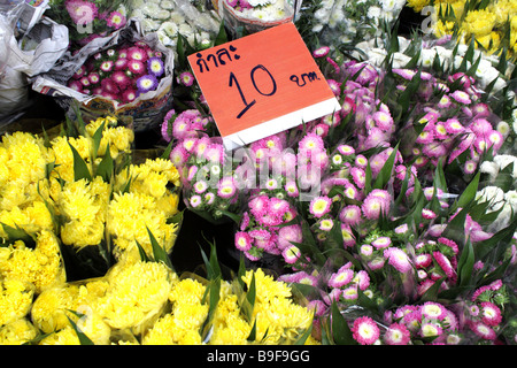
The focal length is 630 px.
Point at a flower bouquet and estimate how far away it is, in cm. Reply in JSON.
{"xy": [110, 69], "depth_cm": 108.8}
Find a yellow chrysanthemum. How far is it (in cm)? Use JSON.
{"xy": [136, 293], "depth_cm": 71.5}
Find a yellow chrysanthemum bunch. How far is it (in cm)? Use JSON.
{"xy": [230, 315], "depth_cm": 74.9}
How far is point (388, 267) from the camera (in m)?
0.79
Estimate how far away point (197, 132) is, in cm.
99.5
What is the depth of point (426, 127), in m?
0.98
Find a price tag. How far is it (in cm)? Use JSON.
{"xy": [262, 85], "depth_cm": 99.5}
